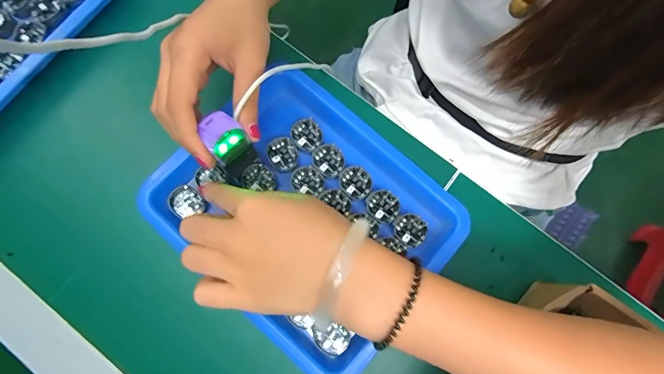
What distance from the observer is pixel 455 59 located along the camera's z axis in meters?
0.310

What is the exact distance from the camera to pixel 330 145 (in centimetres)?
32.7

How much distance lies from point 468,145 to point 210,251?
0.827ft

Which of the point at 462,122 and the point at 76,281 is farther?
the point at 462,122

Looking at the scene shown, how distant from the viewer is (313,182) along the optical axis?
1.049 ft

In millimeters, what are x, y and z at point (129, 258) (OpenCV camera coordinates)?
(-168, 59, 318)

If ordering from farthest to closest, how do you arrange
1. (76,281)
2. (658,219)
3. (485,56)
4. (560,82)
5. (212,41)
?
(658,219)
(76,281)
(212,41)
(485,56)
(560,82)

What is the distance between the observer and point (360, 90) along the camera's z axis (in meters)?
0.469

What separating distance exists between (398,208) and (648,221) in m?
1.097

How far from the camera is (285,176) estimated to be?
0.321 meters

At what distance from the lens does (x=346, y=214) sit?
1.034 feet

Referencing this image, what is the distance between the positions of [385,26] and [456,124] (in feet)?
0.517

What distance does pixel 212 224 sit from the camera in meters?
0.238

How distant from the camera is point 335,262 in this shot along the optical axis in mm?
202

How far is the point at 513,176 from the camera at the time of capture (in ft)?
1.230

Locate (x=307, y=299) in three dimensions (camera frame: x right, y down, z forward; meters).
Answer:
(-0.013, 0.061, 0.207)

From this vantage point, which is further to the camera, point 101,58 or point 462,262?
point 101,58

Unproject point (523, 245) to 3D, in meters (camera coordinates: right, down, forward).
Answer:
(0.166, 0.051, 0.326)

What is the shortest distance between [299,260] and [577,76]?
0.163 metres

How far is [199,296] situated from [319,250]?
0.080 metres

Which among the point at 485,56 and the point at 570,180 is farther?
the point at 570,180

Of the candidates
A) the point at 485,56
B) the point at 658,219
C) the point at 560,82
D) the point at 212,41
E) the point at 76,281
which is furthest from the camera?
the point at 658,219

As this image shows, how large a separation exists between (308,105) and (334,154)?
0.049 metres
